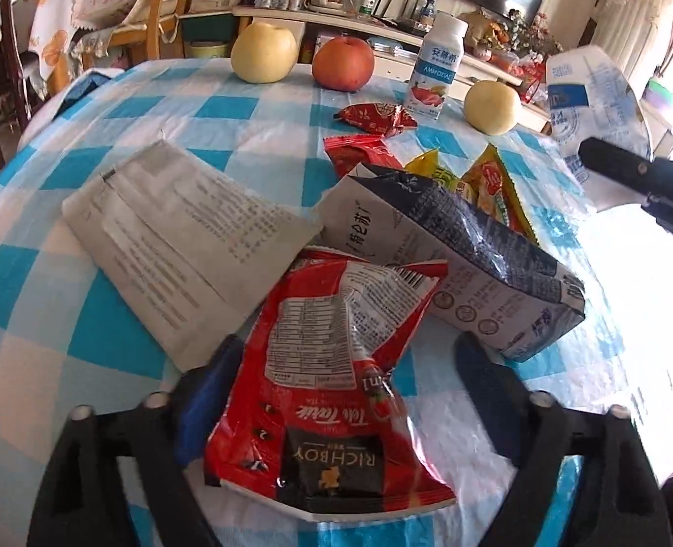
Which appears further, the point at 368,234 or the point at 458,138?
the point at 458,138

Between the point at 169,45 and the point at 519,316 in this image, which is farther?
the point at 169,45

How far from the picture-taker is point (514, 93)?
29.5cm

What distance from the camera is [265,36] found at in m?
0.250

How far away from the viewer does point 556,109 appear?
11.4 cm

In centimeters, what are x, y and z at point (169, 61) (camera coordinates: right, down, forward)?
(-27.0, -32.8, 33.4)

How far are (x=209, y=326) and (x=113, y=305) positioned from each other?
0.179ft

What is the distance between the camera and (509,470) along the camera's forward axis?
4.13 inches

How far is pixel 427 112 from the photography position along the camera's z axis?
32.3 centimetres

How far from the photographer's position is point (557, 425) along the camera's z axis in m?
0.054

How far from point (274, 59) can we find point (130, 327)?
307 mm

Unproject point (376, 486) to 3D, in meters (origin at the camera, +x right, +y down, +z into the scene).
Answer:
(0.012, 0.069, 0.079)

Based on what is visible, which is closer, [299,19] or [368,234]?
[368,234]

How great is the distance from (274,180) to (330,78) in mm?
202

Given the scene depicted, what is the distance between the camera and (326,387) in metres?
0.100

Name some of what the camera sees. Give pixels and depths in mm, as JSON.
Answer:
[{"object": "yoghurt bottle", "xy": [436, 69], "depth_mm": 279}, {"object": "folded printed paper", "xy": [182, 241], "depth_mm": 133}, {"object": "red Richboy snack bag", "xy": [335, 379], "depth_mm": 100}, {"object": "red apple", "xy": [343, 62], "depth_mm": 286}, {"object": "blue-and-white checked tablecloth", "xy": [108, 330], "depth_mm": 110}]

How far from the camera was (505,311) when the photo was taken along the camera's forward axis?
0.382 feet

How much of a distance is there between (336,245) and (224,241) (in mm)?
56
